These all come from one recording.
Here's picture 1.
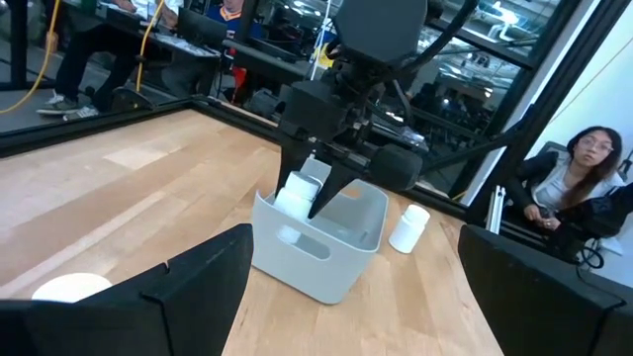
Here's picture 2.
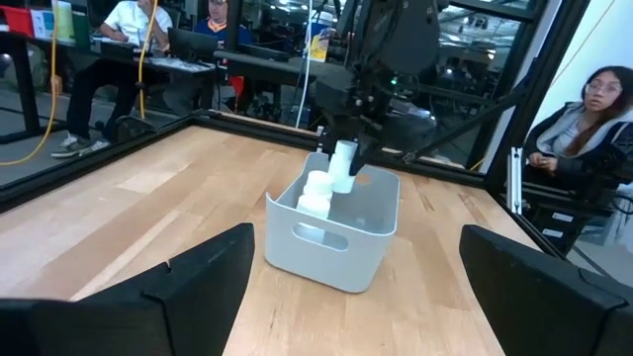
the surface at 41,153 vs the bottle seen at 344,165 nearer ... The bottle seen at 344,165.
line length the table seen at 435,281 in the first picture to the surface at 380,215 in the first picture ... 0.138 m.
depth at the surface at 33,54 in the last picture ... 2.755 m.
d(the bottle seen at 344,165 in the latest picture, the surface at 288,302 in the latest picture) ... 0.194 m.
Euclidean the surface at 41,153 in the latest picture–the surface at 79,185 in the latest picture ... 2.520 m.
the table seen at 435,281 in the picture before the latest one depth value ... 0.472 m.
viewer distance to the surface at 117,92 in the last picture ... 2.307 m.
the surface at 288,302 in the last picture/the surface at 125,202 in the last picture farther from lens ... The surface at 125,202 in the last picture.
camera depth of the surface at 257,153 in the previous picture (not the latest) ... 0.666 m.
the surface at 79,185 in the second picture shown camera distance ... 0.427 m.
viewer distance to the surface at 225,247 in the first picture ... 0.085 m.
